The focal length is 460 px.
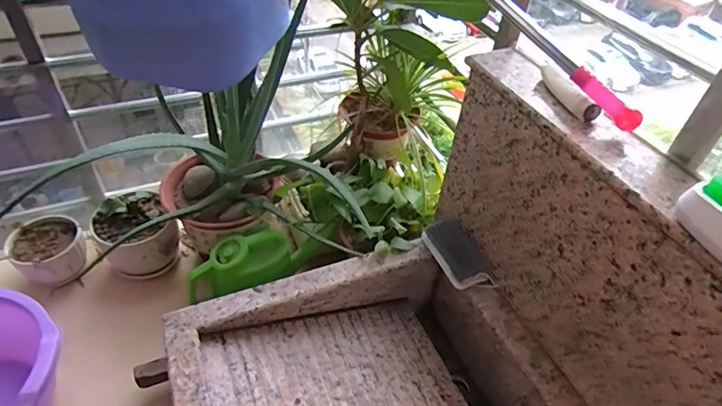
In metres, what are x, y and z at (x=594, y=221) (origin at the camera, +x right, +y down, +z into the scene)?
(0.293, 0.023, 0.579)

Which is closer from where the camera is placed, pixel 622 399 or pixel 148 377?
pixel 622 399

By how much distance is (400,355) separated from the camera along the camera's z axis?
0.831 meters

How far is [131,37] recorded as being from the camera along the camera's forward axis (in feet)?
1.261

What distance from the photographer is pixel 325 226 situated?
1016mm

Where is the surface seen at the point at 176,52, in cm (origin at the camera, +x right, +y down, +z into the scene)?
(-15.8, -12.9, 39.6)

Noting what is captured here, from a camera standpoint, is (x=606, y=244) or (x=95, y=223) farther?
(x=95, y=223)

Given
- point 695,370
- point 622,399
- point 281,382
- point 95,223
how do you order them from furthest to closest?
point 95,223, point 281,382, point 622,399, point 695,370

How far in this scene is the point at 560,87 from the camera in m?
0.631

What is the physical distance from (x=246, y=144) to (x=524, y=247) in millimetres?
551

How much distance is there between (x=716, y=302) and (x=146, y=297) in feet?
3.347

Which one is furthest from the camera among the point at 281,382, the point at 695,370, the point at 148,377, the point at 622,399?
the point at 148,377

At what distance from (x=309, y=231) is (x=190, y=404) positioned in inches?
15.44

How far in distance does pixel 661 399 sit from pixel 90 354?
1.005 m

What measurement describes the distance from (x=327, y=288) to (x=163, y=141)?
386mm

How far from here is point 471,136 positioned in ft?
2.536

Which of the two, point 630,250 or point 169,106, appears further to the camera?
point 169,106

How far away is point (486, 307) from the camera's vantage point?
78.5 cm

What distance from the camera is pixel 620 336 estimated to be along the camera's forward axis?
58.9cm

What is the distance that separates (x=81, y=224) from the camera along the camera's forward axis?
3.546ft

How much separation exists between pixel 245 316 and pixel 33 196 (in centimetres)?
60.1

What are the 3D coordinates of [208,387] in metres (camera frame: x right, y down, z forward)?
(-0.221, 0.267, 0.672)

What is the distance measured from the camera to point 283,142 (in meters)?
1.170
